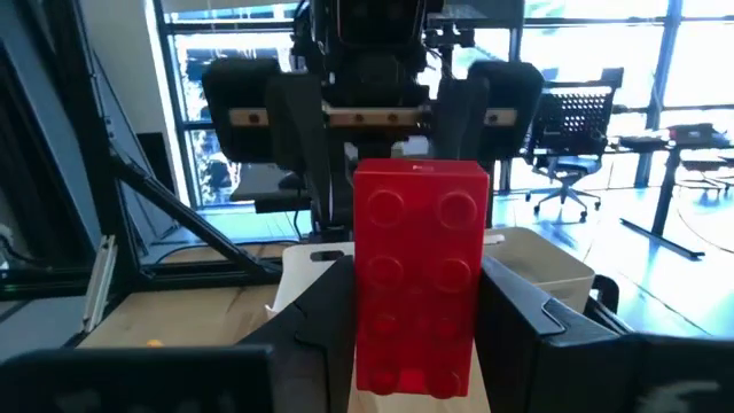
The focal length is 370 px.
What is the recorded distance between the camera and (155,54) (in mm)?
2879

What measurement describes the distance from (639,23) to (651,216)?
179.7cm

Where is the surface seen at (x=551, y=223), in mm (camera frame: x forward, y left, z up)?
(3293, -1582, -136)

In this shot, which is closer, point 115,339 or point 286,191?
point 115,339

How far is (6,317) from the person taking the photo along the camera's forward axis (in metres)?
0.57

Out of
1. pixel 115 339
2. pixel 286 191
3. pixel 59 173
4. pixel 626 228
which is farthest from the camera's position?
pixel 626 228

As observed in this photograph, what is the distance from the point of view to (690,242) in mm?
2742

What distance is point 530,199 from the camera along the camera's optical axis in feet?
12.32

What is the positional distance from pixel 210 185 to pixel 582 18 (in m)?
3.76

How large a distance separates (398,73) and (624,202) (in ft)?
13.71

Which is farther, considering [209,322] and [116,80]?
[116,80]

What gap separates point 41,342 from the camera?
51.3 cm

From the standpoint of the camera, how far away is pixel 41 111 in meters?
2.09

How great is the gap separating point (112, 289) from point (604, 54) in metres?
4.20

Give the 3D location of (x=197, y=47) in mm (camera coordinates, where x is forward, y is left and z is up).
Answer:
(3228, 1535, 1402)

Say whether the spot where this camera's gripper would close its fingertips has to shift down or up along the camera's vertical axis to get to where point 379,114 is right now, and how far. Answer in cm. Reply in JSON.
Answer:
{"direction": "up", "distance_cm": 7.1}

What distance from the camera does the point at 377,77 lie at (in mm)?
207

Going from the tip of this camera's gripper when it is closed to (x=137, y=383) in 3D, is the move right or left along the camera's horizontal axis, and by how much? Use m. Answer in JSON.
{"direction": "left", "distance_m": 0.034}

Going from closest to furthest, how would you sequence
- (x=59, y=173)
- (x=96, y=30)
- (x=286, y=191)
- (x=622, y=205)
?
(x=286, y=191) → (x=59, y=173) → (x=96, y=30) → (x=622, y=205)

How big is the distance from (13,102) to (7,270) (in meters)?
1.99

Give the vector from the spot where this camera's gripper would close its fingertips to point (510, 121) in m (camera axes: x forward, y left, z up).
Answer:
(0.111, -0.071, 0.070)

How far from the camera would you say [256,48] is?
3308 mm

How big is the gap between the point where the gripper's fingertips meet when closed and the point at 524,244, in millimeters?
605

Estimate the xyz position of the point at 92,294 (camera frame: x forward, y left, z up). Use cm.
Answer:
(56.6, 43.3, -13.3)

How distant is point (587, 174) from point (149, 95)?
3.92 meters

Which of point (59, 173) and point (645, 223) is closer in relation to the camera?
point (59, 173)

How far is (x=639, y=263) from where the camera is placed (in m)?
2.51
